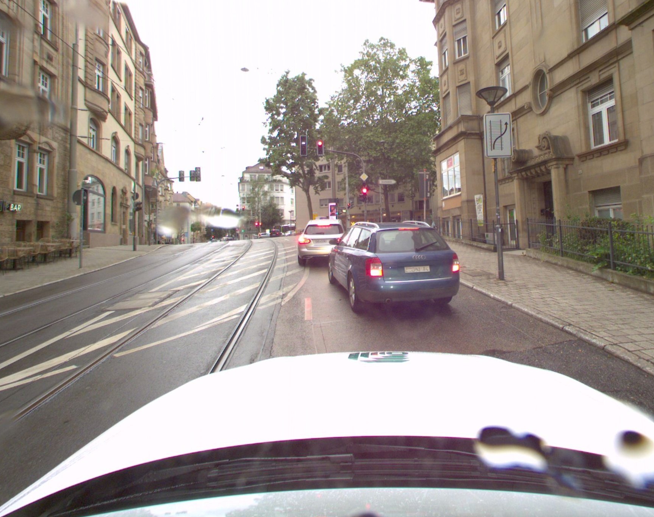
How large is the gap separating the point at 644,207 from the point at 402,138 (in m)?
34.5

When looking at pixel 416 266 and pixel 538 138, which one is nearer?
pixel 416 266

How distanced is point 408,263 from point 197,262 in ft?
38.2

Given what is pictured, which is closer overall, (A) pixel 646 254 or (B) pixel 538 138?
(A) pixel 646 254

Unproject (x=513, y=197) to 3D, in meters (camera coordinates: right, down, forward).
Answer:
(7.93, -2.51, 14.50)

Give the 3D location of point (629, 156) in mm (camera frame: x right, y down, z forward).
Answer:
(8259, -2687, 8766)

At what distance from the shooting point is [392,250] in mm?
5517

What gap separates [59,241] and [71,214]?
8.68ft

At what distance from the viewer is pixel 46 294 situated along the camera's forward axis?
10000 mm

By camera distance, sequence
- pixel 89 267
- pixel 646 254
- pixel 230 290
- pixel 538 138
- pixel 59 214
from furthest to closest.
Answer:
1. pixel 59 214
2. pixel 89 267
3. pixel 538 138
4. pixel 230 290
5. pixel 646 254

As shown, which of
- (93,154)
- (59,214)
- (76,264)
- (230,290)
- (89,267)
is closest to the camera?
(230,290)

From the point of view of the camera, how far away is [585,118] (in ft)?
33.4

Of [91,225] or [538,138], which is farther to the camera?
[91,225]

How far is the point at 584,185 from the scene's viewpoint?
10.4 metres

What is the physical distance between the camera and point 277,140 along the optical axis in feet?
169

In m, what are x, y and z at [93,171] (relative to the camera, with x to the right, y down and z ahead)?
(-13.51, -5.17, 23.09)

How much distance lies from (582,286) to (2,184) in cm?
1924

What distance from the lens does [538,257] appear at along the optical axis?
10.2 m

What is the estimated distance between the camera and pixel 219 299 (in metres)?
7.70

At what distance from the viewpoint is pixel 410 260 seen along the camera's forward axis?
5.45m

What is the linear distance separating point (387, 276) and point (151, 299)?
16.7 feet

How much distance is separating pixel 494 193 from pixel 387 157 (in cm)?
3448

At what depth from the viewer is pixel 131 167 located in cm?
3299
